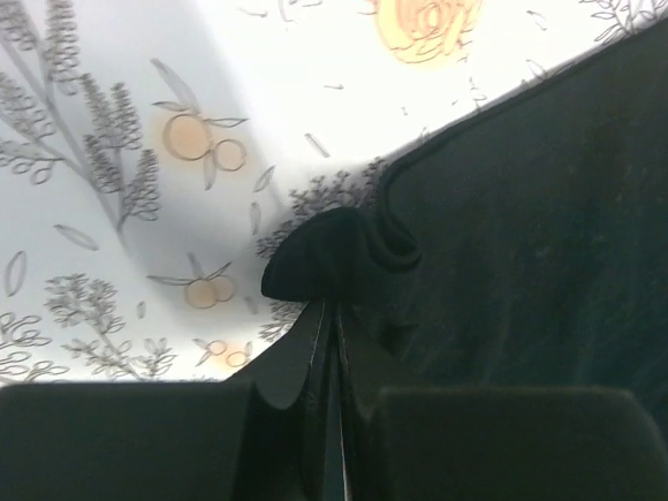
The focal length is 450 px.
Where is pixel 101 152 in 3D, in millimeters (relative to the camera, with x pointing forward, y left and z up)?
(105, 55, 23)

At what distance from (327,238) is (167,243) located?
45 millimetres

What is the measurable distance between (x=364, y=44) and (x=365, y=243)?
0.188ft

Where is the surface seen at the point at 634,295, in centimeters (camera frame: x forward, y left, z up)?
(20.2, -13.6, -2.0)

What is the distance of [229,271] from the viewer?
0.133 metres

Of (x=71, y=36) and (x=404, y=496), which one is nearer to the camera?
(x=404, y=496)

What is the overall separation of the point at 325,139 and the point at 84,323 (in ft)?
0.279

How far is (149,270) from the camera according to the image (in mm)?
125

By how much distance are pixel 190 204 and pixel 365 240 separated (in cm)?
5.3

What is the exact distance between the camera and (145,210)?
0.116 meters

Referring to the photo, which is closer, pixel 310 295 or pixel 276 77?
pixel 276 77

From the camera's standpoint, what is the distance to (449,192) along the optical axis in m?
0.142

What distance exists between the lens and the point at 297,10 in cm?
10.3

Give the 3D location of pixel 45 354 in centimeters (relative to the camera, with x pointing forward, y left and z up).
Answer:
(12.9, 8.3, -3.0)

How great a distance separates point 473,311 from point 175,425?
0.509 feet

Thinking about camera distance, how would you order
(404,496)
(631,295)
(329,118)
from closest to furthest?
(404,496) → (329,118) → (631,295)

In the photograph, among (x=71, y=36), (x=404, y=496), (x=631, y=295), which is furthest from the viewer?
(x=631, y=295)

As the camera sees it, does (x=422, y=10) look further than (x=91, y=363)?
No

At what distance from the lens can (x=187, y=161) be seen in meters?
0.113

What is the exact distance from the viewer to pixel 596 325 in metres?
0.204

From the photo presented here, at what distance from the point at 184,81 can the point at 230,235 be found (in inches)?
1.67

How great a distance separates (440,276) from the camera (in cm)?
15.9

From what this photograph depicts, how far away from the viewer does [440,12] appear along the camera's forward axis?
0.113 meters
